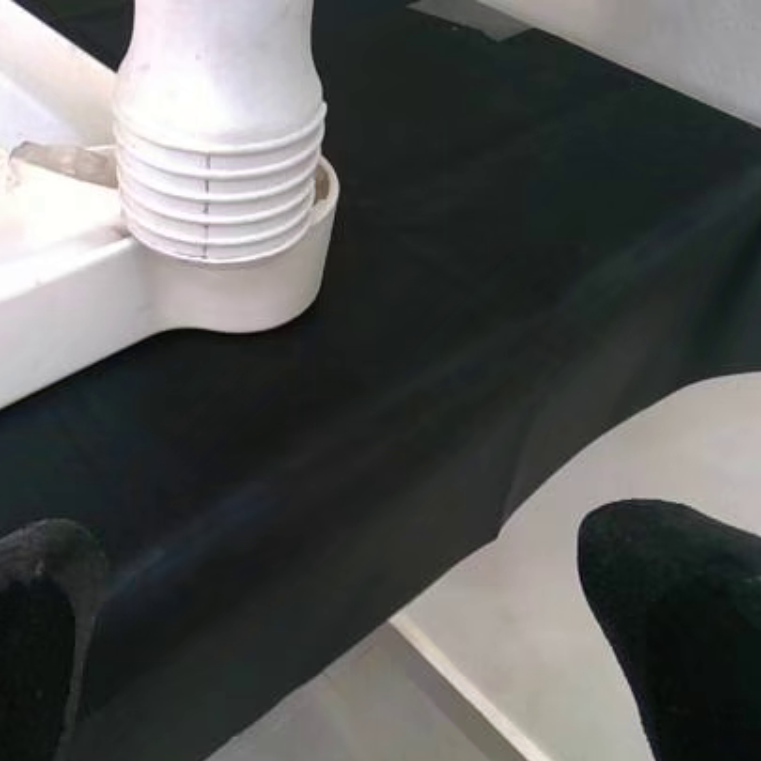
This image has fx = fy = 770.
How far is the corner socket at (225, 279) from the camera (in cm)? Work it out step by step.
Actual size ≈ 6.0 cm
Endpoints: (160, 313), (331, 226)
Size in the image = √((331 − 160)² + (313 − 226)²) = 192 px
Depth = focal length × actual size / size in the image = 770 × 6.0 / 192 = 24.1 cm
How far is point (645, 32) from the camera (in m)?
0.40
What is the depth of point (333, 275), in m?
0.27
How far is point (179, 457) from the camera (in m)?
0.22
